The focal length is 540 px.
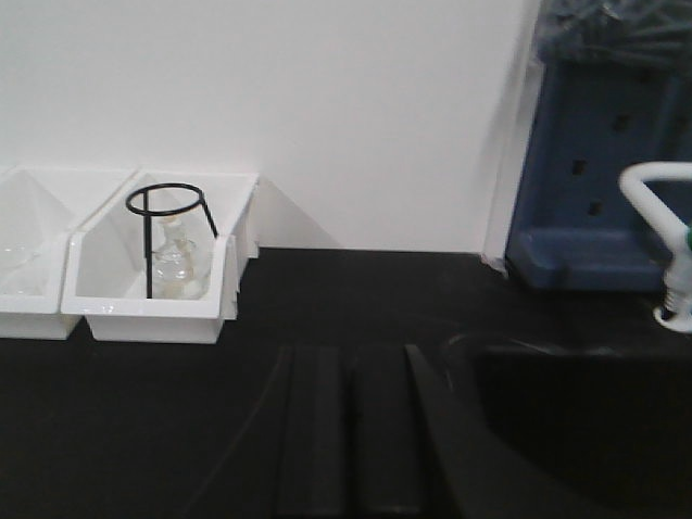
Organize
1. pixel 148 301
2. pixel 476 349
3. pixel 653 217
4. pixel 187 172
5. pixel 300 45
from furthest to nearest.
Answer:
pixel 187 172 → pixel 300 45 → pixel 476 349 → pixel 148 301 → pixel 653 217

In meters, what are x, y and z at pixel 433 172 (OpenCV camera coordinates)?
(0.114, -0.114, 0.697)

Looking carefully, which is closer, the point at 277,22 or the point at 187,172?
the point at 277,22

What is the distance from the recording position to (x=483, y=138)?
0.67m

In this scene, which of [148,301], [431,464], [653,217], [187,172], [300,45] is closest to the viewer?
[431,464]

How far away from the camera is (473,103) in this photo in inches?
25.63

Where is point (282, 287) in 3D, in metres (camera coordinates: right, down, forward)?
(-0.078, 0.034, 0.671)

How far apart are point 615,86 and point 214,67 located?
46.0 centimetres

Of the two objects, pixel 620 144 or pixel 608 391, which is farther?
pixel 620 144

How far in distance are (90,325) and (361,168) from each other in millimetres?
364

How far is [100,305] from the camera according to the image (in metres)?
0.53

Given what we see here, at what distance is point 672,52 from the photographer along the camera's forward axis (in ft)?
1.75

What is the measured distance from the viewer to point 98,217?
23.05 inches

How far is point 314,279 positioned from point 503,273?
246 millimetres

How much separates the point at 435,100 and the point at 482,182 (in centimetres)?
12.8

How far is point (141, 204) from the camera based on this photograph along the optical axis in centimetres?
61.2

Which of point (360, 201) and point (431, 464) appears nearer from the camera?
point (431, 464)

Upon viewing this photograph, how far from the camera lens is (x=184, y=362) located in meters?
0.55

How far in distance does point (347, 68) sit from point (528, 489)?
0.62 meters

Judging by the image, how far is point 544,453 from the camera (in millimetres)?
477

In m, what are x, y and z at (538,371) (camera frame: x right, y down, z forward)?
(0.195, 0.114, 0.556)

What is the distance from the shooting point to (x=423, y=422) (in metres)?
0.09

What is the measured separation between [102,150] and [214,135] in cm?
14.8
